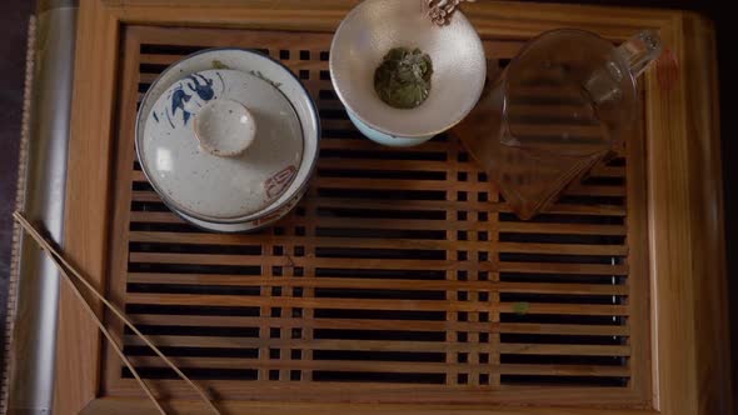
> Is the breadth of the green tea leaves located at [404, 78] smaller than 5.9 centimetres?
[A] No [B] Yes
B
> Before the grasp: does the gaiwan lid fit within a 20 centimetres grip aperture?
[A] No [B] Yes
B
> need width of the glass pitcher handle
2.3 centimetres
> Estimate the actual length of the slatted drainage grid.
[A] 31.5 centimetres [B] 64.4 centimetres
A
